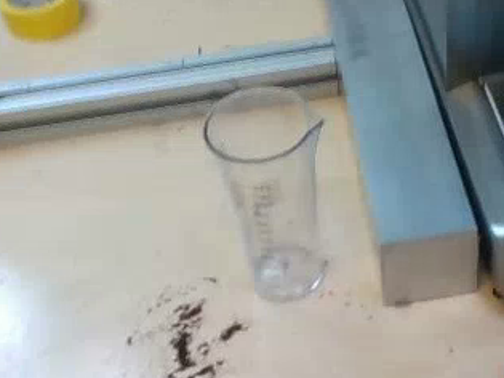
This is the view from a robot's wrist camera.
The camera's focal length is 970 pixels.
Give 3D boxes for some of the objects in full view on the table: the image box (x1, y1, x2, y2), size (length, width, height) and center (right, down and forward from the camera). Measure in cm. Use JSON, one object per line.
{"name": "clear measuring beaker", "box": [203, 88, 326, 300], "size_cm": [5.2, 5.1, 11.3], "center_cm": [1.3, 0.9, 50.0]}

